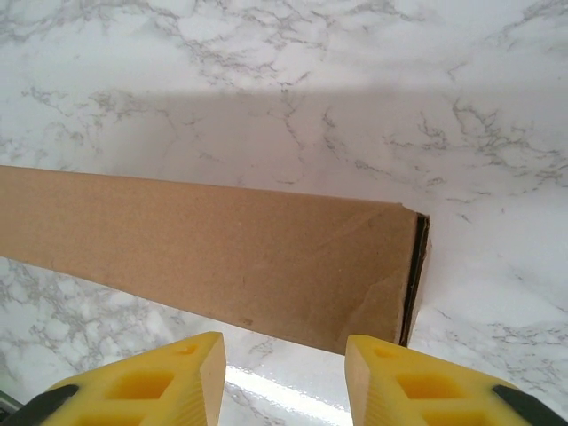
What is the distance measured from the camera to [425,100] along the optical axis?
27.1 cm

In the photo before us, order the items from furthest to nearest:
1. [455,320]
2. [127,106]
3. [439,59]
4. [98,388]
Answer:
[127,106] > [439,59] > [455,320] > [98,388]

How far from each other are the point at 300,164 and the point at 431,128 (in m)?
0.108

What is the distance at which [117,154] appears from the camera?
0.394 meters

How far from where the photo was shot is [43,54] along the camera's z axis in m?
0.475

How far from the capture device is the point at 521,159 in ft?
0.790

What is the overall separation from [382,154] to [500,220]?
96 millimetres

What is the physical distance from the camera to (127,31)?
0.415 metres

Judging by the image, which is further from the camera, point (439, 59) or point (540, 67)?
point (439, 59)

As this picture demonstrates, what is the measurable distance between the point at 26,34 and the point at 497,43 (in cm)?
59.5

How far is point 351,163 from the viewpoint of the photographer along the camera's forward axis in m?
0.287

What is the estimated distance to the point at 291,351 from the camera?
0.286 m

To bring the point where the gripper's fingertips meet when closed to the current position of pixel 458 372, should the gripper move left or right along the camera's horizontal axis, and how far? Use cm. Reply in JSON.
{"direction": "right", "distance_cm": 3.4}

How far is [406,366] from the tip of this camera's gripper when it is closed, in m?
0.033

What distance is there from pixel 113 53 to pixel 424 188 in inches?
15.44

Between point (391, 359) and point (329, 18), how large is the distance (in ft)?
1.040

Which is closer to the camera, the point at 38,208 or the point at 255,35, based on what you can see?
the point at 38,208

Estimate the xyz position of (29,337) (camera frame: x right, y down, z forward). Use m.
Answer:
(-0.301, 0.144, 0.410)

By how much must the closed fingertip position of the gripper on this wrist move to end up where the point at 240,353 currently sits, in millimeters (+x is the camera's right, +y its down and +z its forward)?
(-38, 84, 210)

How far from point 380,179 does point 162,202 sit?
17.9 centimetres

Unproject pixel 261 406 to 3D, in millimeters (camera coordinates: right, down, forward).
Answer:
(-19, 159, 290)

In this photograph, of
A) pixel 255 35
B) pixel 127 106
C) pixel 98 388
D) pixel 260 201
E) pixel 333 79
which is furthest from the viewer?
pixel 127 106

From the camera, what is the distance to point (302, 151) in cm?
30.6

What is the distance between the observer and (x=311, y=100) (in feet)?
1.013

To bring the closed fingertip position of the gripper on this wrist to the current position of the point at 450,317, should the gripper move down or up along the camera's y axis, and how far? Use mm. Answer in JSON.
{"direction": "down", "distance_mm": 36}

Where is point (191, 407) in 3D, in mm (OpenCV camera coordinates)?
(-17, 35, 64)

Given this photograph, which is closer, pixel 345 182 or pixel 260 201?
pixel 260 201
